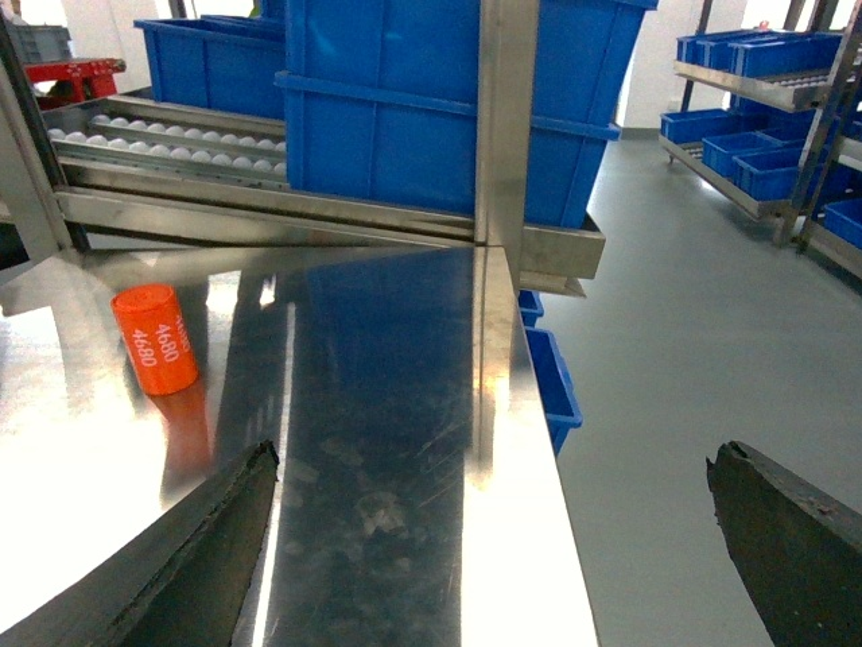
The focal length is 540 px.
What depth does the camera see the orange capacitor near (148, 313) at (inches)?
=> 16.5 inches
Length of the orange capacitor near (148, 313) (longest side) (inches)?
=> 3.6 inches
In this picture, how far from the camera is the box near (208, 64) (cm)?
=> 114.1 centimeters
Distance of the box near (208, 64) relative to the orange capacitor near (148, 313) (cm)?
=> 95.3 centimeters
